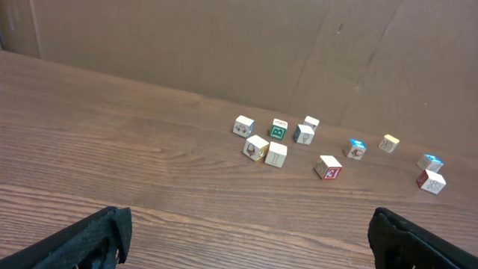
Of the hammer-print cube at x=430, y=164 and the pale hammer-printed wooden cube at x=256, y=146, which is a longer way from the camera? The hammer-print cube is the farther one.
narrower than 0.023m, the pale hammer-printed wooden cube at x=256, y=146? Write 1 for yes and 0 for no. 0
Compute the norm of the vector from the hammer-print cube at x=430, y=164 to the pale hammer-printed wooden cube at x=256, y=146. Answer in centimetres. roughly 40.8cm
